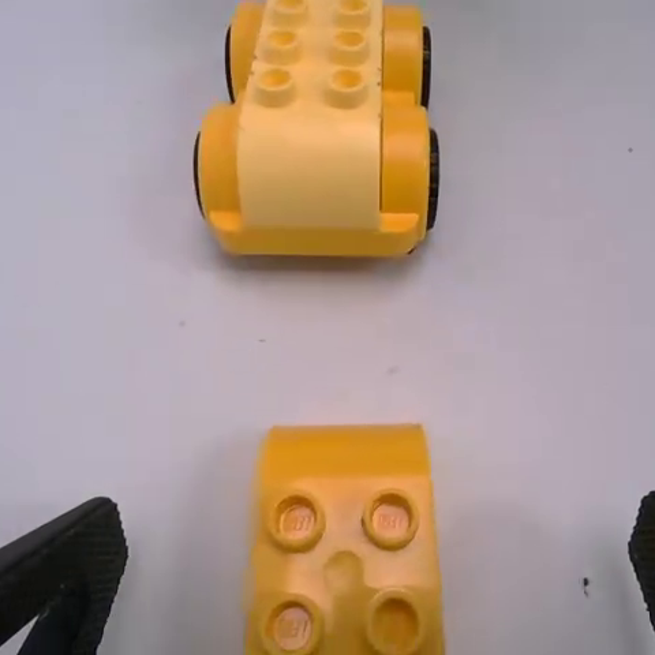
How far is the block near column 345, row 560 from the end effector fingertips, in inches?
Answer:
0.4
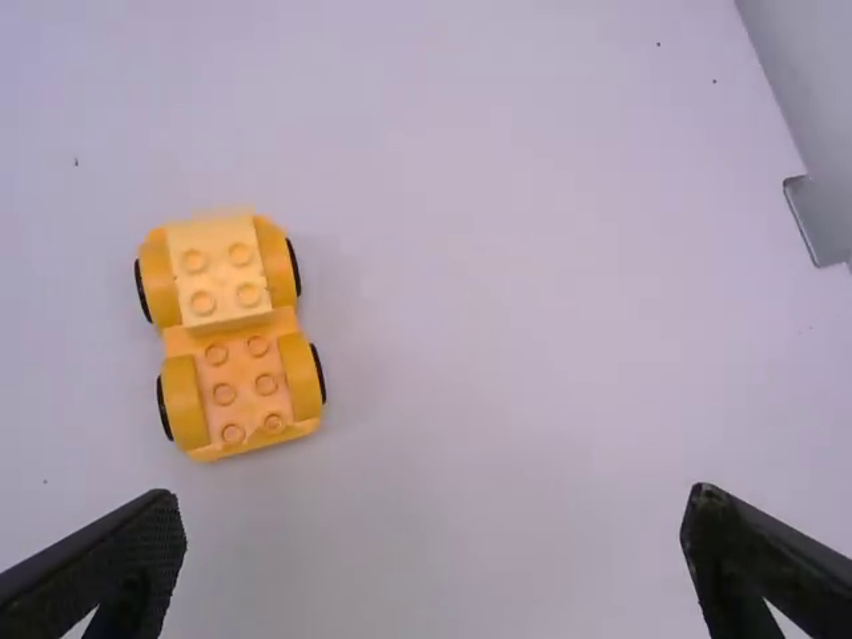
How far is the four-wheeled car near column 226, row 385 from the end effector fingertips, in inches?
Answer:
5.2
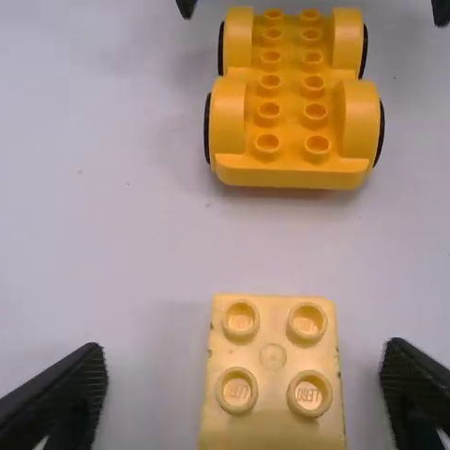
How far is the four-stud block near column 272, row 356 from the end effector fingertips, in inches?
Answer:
0.5
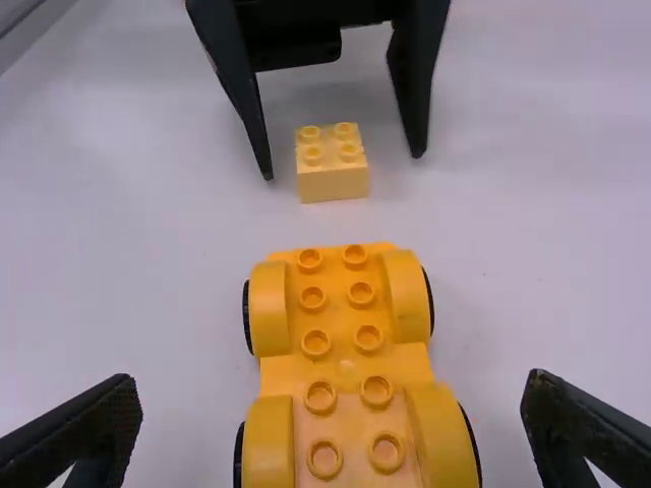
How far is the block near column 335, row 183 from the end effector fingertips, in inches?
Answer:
4.3
